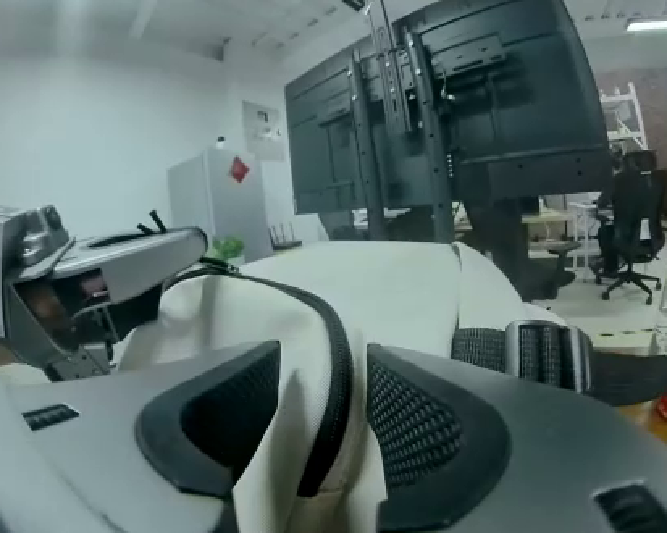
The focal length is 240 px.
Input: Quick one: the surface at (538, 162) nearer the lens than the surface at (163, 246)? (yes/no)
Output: no
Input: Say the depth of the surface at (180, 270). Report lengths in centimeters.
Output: roughly 15.4 cm
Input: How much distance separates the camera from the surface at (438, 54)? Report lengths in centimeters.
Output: roughly 49.1 cm
